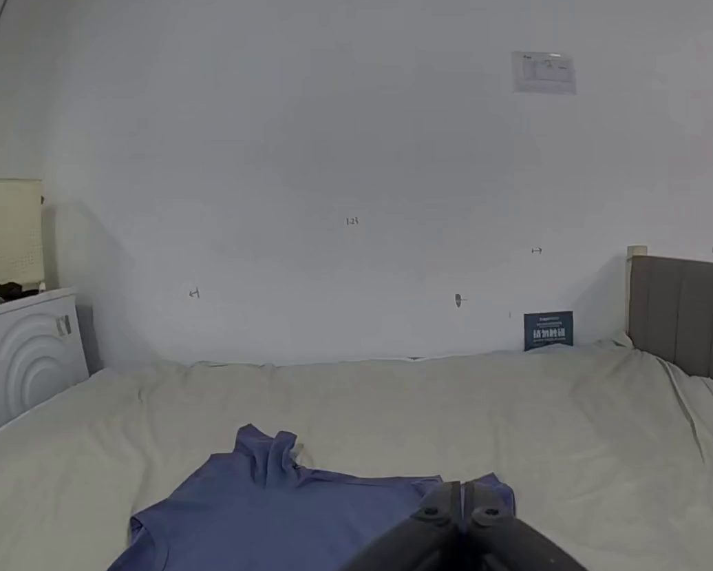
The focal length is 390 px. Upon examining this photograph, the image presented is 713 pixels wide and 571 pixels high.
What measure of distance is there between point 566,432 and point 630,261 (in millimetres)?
760

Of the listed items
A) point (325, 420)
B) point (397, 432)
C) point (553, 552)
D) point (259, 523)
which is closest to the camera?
point (553, 552)

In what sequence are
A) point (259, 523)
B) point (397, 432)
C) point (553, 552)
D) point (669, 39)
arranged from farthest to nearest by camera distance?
point (669, 39)
point (397, 432)
point (259, 523)
point (553, 552)

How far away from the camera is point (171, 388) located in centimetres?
112.2

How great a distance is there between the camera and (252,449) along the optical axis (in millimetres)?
664

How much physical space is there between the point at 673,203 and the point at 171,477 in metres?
1.66

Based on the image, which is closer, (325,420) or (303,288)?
(325,420)

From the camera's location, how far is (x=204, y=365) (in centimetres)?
134.6

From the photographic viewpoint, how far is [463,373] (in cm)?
100.7

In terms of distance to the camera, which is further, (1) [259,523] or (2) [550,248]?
(2) [550,248]

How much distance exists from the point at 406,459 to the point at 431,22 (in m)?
1.35

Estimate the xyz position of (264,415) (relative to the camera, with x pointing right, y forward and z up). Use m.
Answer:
(-0.225, 0.875, -0.292)

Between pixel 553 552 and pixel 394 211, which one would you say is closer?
pixel 553 552

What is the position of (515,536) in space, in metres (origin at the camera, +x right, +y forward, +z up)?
(0.032, 0.068, -0.055)

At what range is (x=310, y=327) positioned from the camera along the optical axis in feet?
4.47

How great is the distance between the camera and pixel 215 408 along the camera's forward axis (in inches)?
37.20

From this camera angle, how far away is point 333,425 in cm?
78.7

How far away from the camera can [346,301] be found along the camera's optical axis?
132.8cm

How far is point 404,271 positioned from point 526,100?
28.06 inches

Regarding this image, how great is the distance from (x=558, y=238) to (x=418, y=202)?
0.48 m

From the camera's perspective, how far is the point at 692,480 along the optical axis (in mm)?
359

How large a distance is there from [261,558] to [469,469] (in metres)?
0.34

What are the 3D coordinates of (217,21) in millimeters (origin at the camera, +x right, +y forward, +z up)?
(-638, 1335, 1051)
